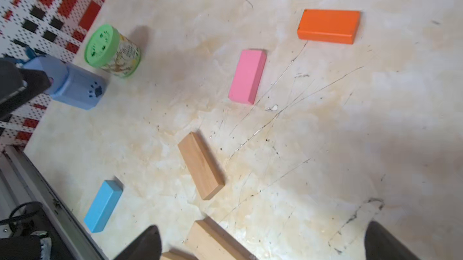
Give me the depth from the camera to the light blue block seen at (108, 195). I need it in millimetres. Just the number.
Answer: 294
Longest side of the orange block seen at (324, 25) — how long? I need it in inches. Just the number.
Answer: 2.4
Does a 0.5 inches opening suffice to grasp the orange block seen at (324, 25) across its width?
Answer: no
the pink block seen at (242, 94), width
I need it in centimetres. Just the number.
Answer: 3.2
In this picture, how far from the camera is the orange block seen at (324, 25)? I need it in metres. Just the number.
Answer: 0.234
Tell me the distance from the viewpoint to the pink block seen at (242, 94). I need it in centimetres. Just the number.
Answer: 25.6
